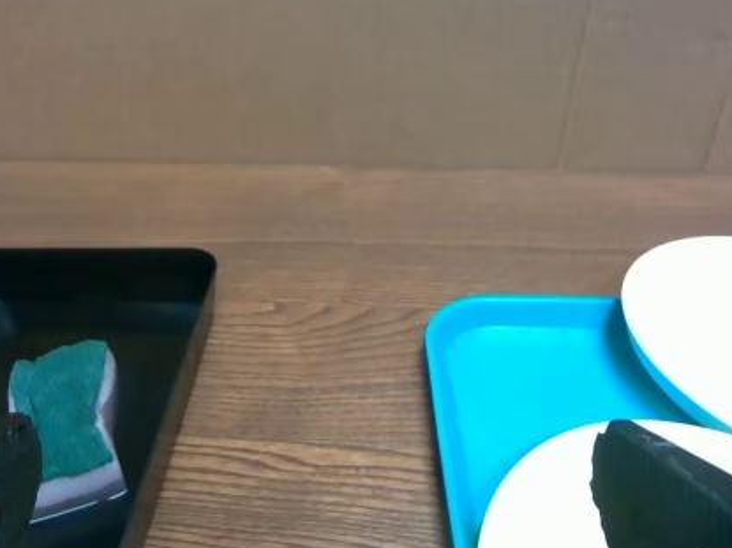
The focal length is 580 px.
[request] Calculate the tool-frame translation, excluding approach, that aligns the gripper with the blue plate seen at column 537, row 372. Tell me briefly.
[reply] The gripper should go 129 mm right and 144 mm down.
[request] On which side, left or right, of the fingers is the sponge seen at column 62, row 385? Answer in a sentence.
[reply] To reach the sponge seen at column 62, row 385, the hand has to go left.
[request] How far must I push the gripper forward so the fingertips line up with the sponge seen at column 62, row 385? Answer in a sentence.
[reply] In the pointing direction, the distance still to close between the jaws and the sponge seen at column 62, row 385 is 161 mm.
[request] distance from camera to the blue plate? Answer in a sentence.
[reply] The blue plate has a depth from the camera of 335 mm.
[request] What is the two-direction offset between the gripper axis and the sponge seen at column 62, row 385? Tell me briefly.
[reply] The gripper should go 131 mm left and 123 mm down.
